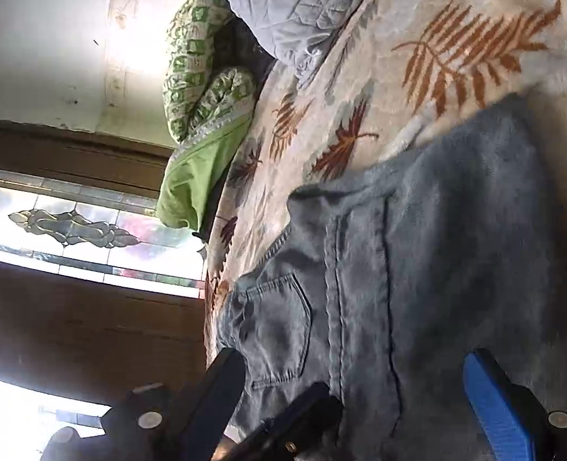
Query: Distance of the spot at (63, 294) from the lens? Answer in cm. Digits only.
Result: 100.1
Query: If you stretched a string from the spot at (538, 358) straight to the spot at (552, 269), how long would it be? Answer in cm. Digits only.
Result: 3.8
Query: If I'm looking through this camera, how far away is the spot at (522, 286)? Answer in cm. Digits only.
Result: 11.6
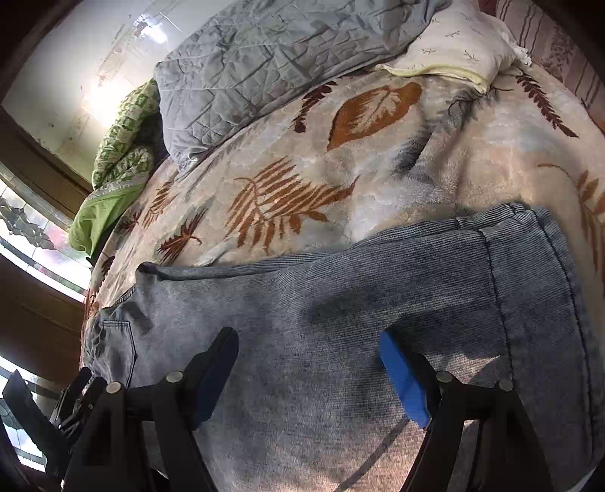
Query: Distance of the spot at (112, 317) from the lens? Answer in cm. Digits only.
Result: 25.6
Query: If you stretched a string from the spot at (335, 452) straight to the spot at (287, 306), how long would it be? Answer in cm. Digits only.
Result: 9.6
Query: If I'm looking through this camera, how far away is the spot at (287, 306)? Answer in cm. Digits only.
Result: 15.2
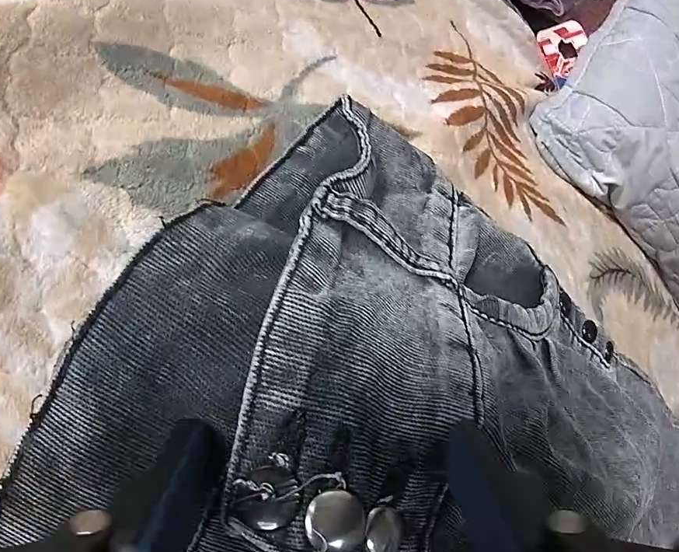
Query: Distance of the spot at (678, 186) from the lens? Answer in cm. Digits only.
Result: 35.0
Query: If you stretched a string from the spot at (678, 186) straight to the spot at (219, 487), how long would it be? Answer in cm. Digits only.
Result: 44.1
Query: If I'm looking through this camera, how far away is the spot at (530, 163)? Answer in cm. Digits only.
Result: 34.0
